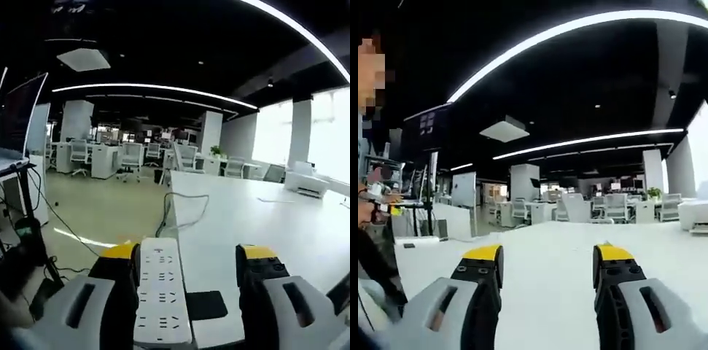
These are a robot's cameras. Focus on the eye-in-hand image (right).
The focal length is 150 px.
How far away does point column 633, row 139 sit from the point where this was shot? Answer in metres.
~4.021 metres
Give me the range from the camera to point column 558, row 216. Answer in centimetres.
~355.4 centimetres
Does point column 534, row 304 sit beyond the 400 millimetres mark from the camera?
no
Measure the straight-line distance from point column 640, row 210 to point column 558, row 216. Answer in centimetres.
~190.3 centimetres
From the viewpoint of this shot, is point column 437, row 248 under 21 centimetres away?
no
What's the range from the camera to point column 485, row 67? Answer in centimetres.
~159.7 centimetres
